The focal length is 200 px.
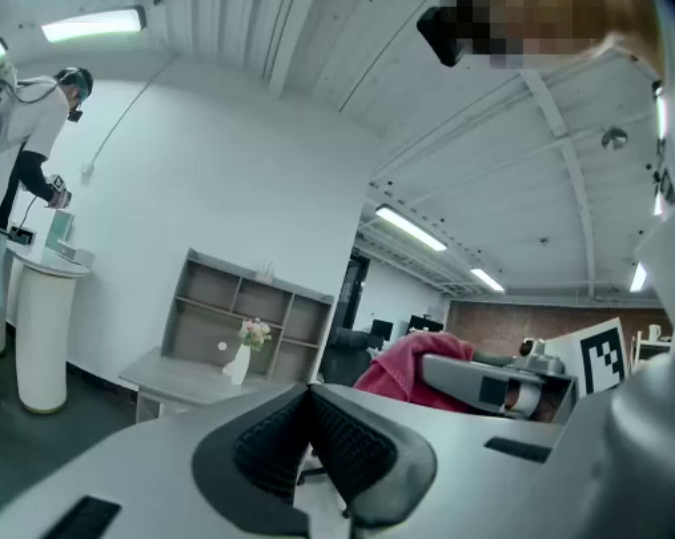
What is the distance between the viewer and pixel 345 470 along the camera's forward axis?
64mm

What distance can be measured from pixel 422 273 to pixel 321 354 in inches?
185.36

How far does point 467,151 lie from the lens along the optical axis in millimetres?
1704

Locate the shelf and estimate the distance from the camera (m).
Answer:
[242,310], 1.109 m

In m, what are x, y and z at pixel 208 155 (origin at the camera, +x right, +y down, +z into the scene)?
(-0.833, -0.783, 1.086)

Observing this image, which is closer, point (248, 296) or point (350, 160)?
point (248, 296)

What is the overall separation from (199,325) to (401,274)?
5.141 metres

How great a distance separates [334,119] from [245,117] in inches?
30.81

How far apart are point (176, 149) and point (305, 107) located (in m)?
1.099

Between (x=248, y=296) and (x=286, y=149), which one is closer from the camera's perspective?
(x=248, y=296)

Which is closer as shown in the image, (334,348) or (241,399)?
(241,399)

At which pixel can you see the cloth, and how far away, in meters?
(401, 367), 0.154 meters

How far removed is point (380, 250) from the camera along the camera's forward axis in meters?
4.790

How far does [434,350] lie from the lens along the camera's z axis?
0.165 meters

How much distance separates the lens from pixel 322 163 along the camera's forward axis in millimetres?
1484

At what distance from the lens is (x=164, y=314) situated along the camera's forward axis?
89.0cm

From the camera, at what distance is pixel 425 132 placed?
1671 mm

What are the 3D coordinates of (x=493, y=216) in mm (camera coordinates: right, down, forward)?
(2250, -791, 2537)

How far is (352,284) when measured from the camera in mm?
5038
